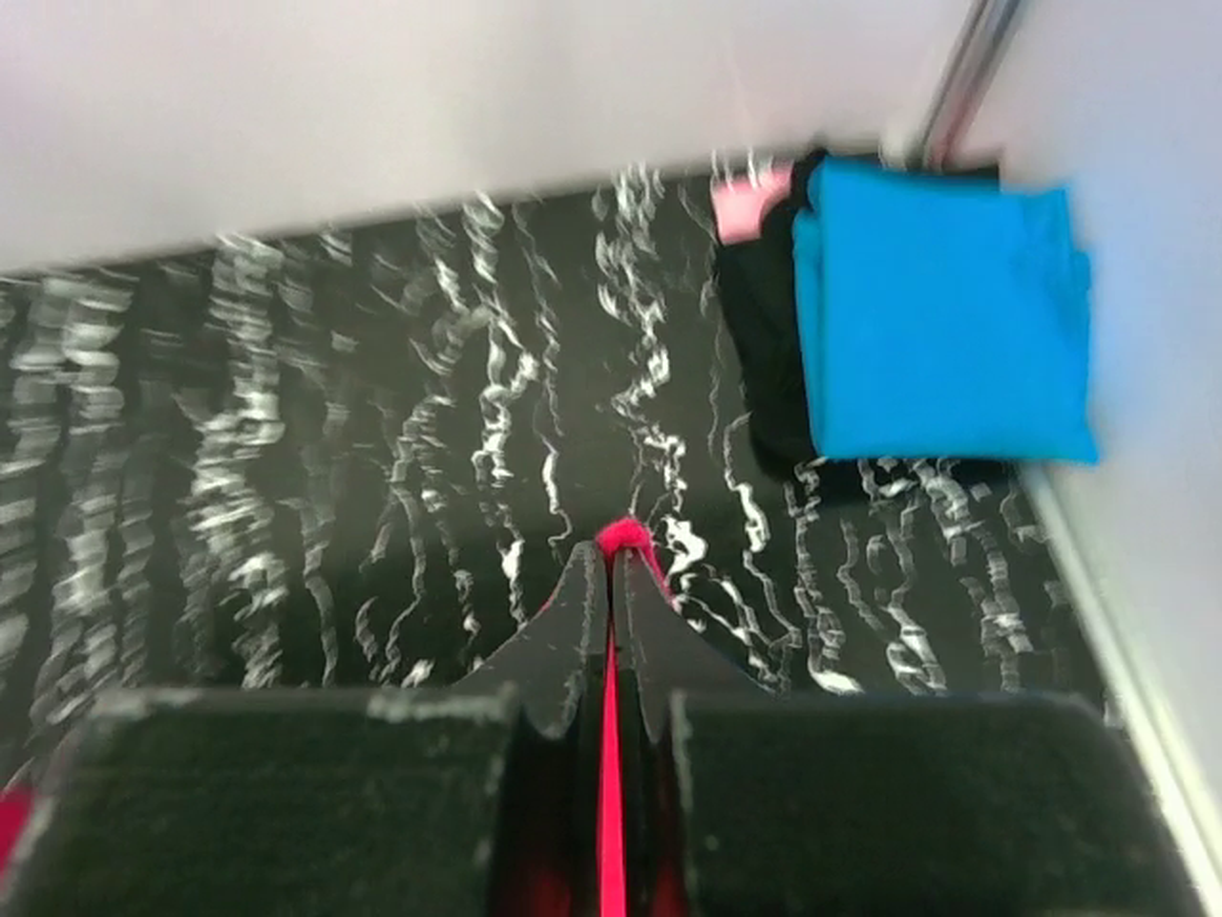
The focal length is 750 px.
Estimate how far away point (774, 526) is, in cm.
54.4
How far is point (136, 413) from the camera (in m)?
0.60
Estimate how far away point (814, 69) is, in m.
0.61
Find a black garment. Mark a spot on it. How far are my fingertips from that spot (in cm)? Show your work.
Where the fingertips would meet: pixel (609, 564), depth: about 14.9 cm
Black garment: pixel (753, 272), depth: about 59.1 cm
Ahead = object depth - fingertip depth = 59.1 - 14.9 = 44.2 cm
Right of the fingertips: about 10.8 cm
Down from the fingertips: about -17.3 cm
Straight-line distance = sqrt(ahead^2 + right^2 + down^2) = sqrt(44.2^2 + 10.8^2 + (-17.3)^2) = 48.7 cm
